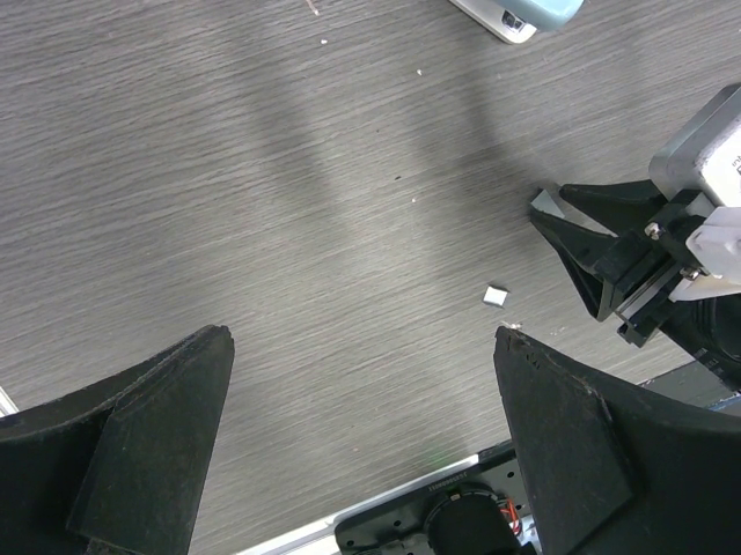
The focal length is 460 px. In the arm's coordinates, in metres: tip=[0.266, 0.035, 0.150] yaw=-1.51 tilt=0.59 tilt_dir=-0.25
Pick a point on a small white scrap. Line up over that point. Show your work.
Small white scrap: at (494, 295)
Spot straight below the gripper: (318, 241)
Gap right in the picture ≈ 0.122 m
Gap up in the picture ≈ -0.044 m
Picture right, in the arm's axes = (cos(yaw), sin(yaw)) = (cos(-1.51), sin(-1.51)) = (0.061, -0.998)
Picture up, in the arm's axes = (-sin(yaw), cos(yaw)) = (0.998, 0.061)
Move = gap right * picture right + gap up * picture up = 0.122 * (0.061, -0.998) + (-0.044) * (0.998, 0.061) = (-0.036, -0.124) m
New position = tip + move = (0.266, 0.035) + (-0.036, -0.124) = (0.230, -0.089) m
Distance to move = sqrt((-0.036)^2 + (-0.124)^2) = 0.129 m
Lined up to begin with (within 0.02 m)? 0.129 >= 0.02, so no
